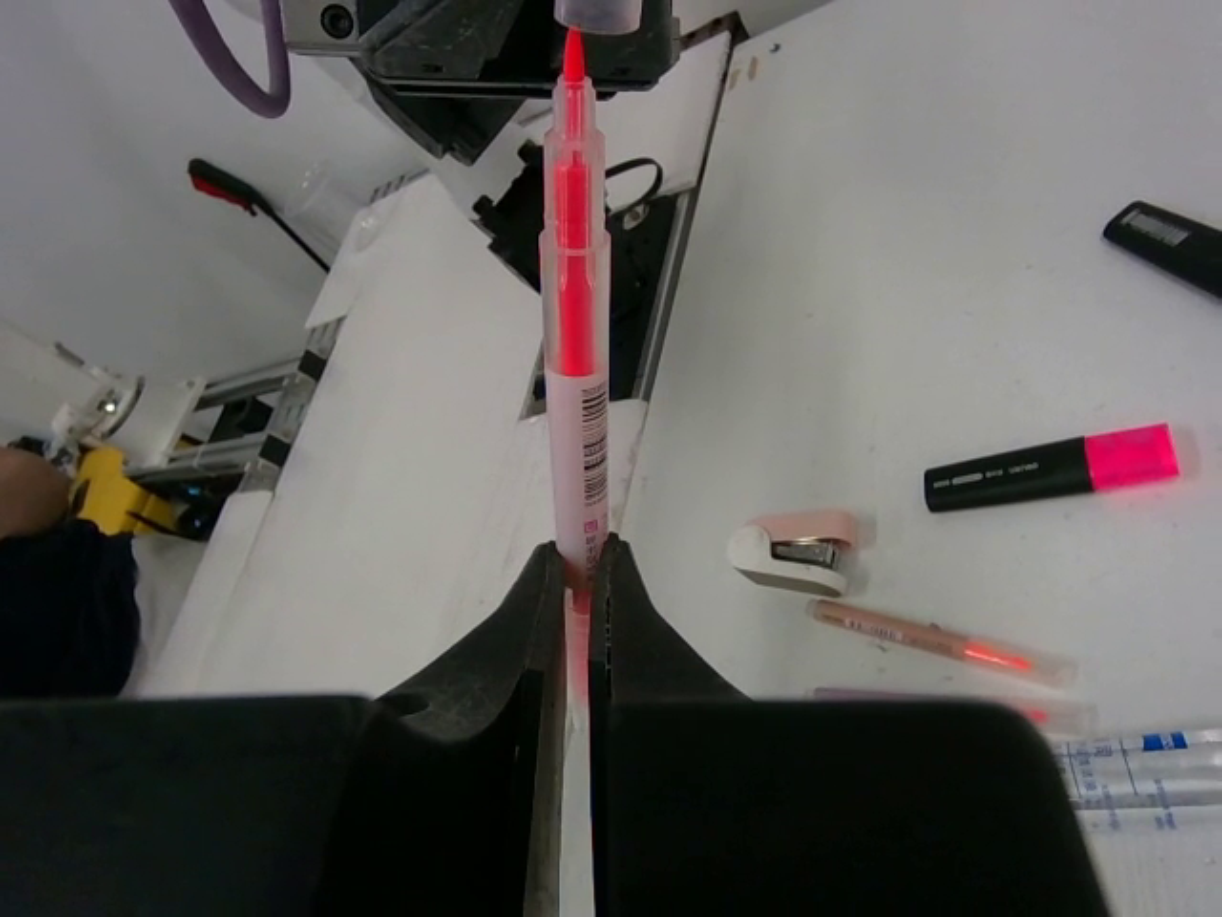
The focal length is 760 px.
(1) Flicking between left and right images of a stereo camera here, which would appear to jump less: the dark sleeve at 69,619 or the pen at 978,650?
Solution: the dark sleeve
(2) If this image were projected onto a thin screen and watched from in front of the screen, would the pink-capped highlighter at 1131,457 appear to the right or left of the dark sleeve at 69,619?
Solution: right
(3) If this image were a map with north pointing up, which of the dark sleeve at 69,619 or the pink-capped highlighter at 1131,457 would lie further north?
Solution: the pink-capped highlighter
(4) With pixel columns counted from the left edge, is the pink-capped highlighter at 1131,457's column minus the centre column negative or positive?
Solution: positive
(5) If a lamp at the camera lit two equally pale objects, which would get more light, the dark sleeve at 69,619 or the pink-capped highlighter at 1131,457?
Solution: the pink-capped highlighter
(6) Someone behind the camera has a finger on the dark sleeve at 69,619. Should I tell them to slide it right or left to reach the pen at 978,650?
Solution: right
